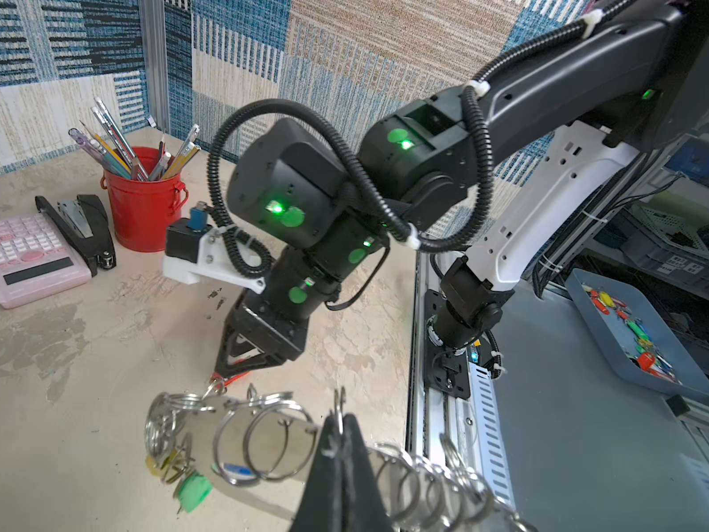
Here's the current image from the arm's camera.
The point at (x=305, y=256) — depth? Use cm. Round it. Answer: 25 cm
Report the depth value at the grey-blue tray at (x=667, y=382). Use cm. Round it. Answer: 60 cm
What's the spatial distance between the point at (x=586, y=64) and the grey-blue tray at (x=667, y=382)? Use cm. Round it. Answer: 66 cm
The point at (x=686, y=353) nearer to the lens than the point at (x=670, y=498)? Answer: nope
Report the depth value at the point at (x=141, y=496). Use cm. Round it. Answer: 26 cm
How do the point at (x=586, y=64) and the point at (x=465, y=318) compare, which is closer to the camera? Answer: the point at (x=586, y=64)
